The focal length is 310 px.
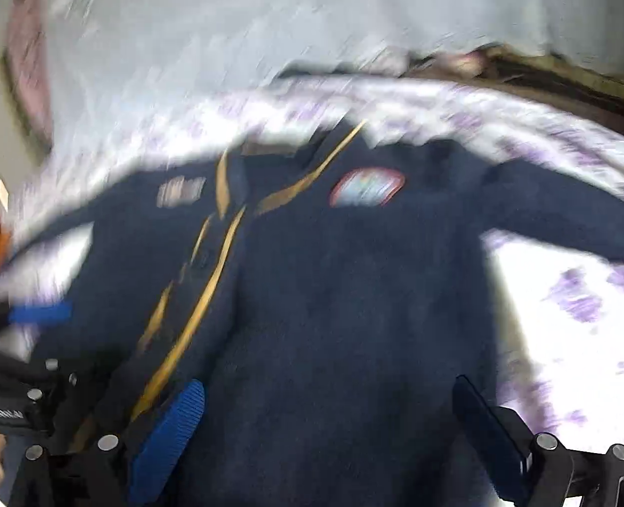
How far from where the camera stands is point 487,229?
0.18m

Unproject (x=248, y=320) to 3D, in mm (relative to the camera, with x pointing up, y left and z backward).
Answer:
(-33, 32, -147)

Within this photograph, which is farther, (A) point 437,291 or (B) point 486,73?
(B) point 486,73

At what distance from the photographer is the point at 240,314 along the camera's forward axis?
15.4cm

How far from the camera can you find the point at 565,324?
11.6cm

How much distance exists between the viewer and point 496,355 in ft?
0.38

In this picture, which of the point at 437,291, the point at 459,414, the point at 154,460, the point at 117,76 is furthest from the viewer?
the point at 117,76

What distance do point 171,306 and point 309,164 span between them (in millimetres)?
179

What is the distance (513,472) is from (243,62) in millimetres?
826

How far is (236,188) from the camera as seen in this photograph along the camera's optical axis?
0.880 feet

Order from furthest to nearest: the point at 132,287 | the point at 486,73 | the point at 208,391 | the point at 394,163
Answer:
the point at 486,73 > the point at 394,163 > the point at 132,287 > the point at 208,391

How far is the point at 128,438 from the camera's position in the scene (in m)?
0.06

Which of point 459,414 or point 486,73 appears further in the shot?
point 486,73

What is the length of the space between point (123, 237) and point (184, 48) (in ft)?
2.23

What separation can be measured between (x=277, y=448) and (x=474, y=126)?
0.37 m

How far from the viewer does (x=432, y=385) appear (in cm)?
11.0

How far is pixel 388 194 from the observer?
21.5 cm

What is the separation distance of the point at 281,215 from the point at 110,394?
0.517 ft

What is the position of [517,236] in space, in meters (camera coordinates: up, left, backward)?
(0.016, -0.138, -0.174)

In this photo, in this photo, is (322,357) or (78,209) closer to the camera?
(322,357)

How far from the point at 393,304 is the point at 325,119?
32.8 centimetres

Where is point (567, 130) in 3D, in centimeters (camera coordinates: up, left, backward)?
(16.6, -30.6, -25.7)

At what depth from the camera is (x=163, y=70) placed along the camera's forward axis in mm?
672
